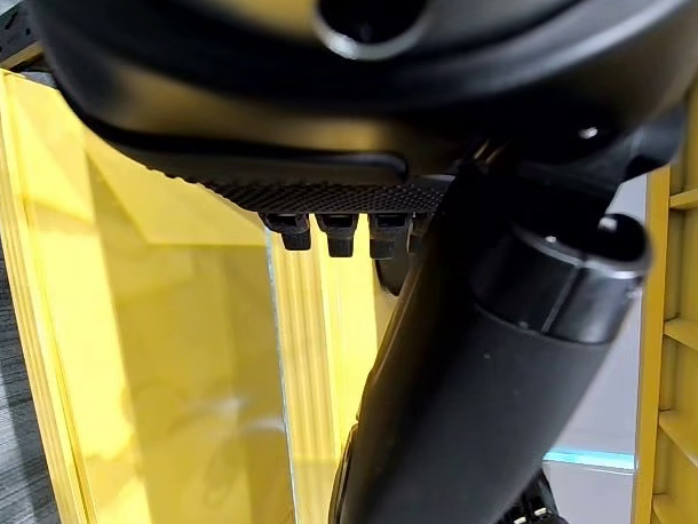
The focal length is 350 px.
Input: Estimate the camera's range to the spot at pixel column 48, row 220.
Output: From the lens, the spot at pixel column 48, row 220 is about 15.9 inches away.
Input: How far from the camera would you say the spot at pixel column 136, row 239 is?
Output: In this image, the depth of the spot at pixel column 136, row 239 is roughly 19.4 inches.
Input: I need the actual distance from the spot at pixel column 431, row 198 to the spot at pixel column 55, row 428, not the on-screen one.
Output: Going straight from the spot at pixel column 431, row 198 to the spot at pixel column 55, row 428 covers 19.2 inches.
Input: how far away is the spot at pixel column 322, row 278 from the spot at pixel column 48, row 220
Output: Measured in 3D, the distance from the spot at pixel column 48, row 220 to the spot at pixel column 322, row 278 is 14.3 inches.
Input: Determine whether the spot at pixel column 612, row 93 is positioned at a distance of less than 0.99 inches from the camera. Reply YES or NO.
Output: NO
